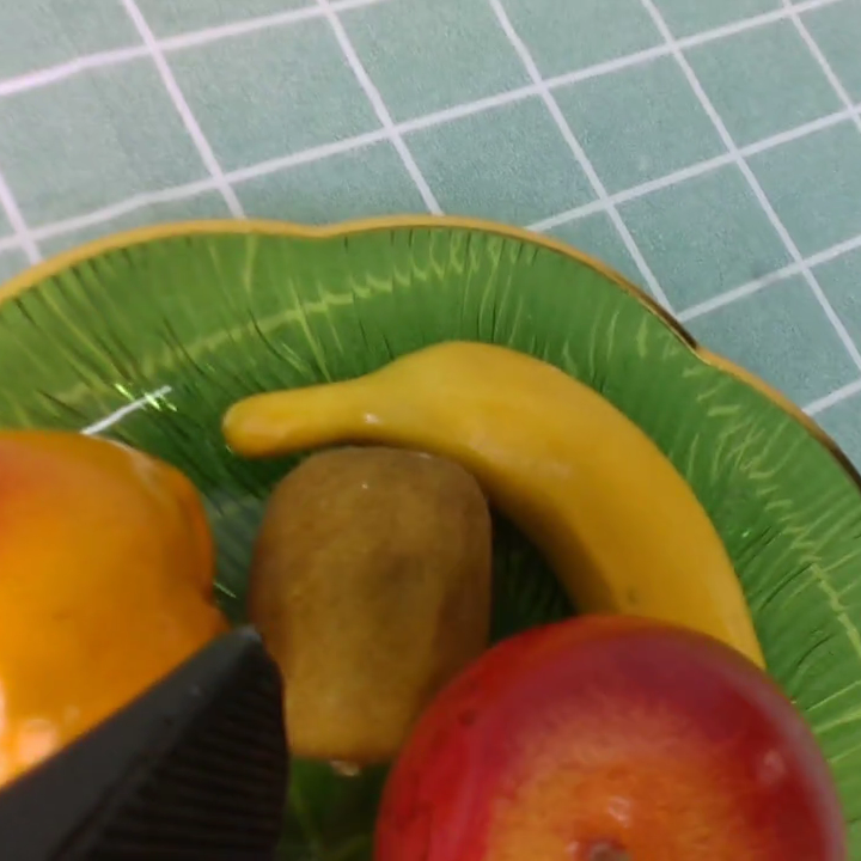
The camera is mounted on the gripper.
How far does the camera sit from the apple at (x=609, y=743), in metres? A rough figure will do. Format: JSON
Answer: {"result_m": 0.16}
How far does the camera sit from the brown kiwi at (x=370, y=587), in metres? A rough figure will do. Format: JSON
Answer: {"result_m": 0.21}
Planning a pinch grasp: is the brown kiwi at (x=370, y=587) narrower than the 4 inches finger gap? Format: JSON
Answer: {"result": true}
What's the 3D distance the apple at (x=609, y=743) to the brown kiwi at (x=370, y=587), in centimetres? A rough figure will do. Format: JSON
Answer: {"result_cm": 6}
